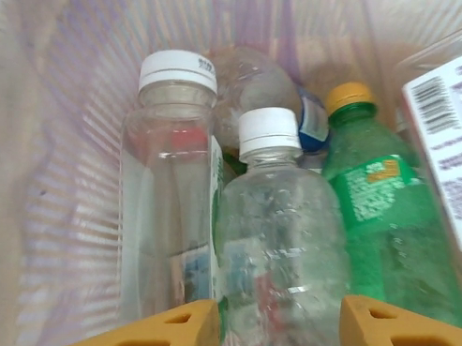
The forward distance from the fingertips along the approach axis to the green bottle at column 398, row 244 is 7.5 cm.
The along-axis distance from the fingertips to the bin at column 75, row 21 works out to 7.7 cm.
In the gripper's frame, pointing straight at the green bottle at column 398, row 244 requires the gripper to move down.
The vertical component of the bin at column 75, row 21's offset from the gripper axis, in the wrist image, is 6.6 cm up.
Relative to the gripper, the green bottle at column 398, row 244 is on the right.
